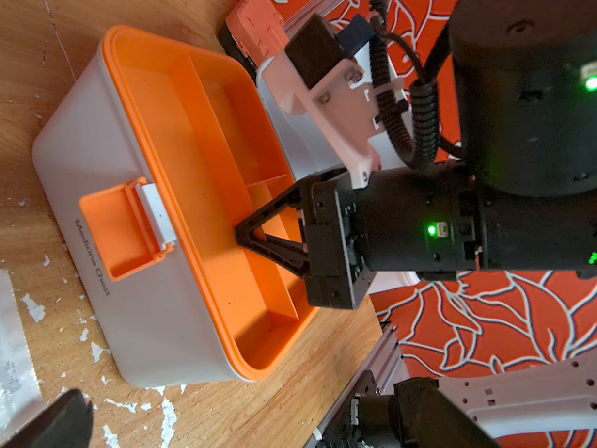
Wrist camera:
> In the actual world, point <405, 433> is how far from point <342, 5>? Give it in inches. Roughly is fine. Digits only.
32
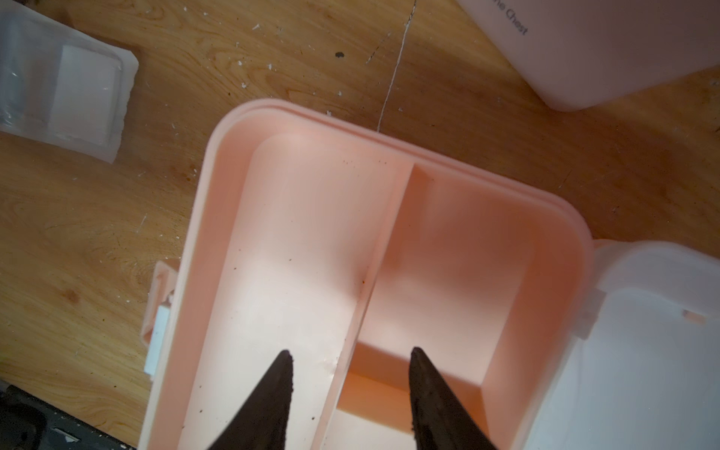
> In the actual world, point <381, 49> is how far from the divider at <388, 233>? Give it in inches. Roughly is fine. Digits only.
7
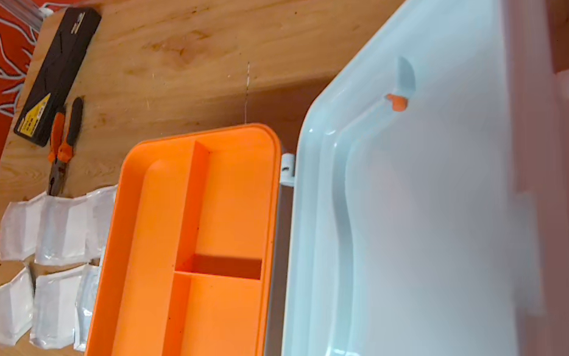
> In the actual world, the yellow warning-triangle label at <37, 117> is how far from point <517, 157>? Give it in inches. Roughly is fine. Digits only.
28
